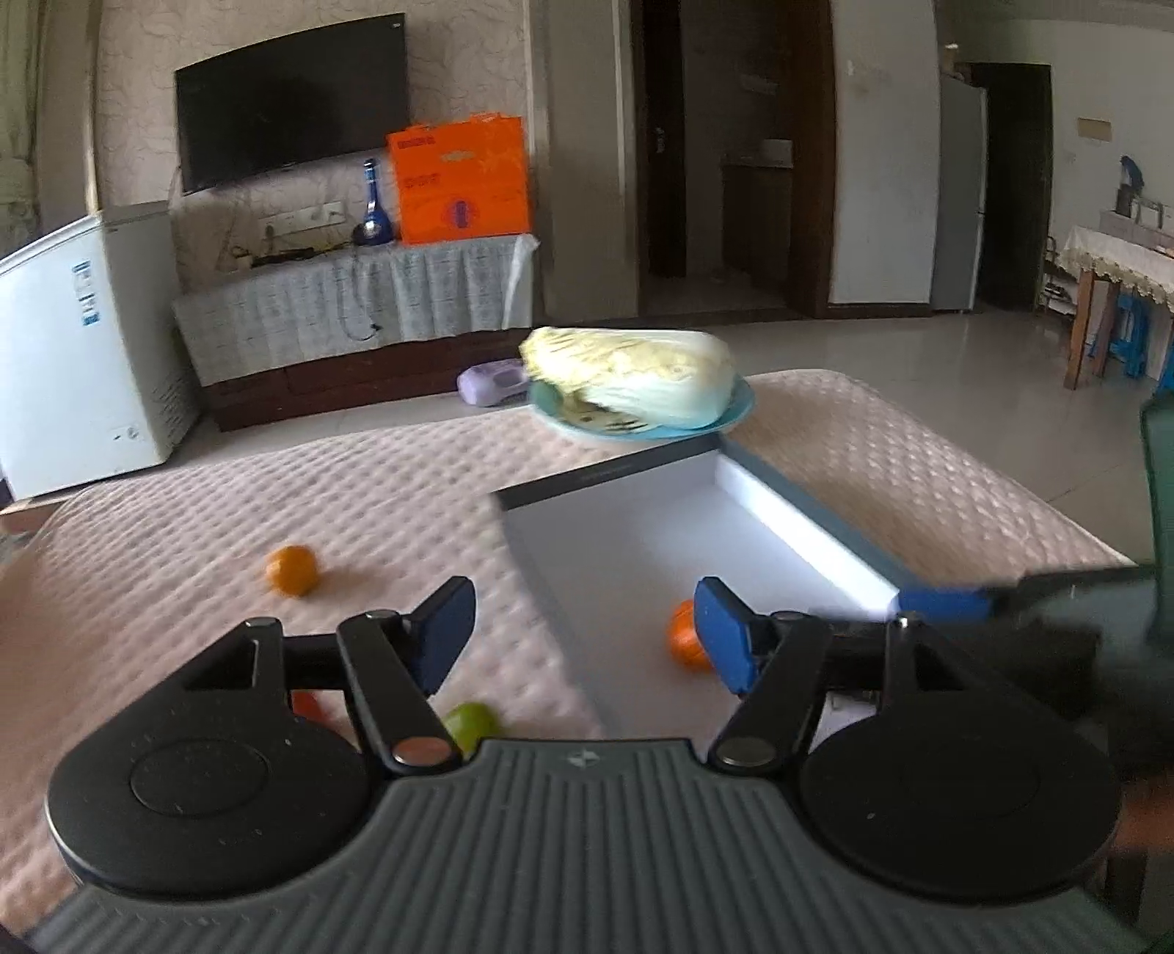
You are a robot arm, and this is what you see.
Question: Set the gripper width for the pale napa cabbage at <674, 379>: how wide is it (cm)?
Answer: ~7.3 cm

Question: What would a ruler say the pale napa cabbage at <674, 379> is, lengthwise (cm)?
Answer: ~19.1 cm

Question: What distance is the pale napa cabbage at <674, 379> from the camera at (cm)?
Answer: ~44.4 cm

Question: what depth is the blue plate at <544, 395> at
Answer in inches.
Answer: ~19.8 in

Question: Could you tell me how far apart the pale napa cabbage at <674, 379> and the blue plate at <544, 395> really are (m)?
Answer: ~0.127 m

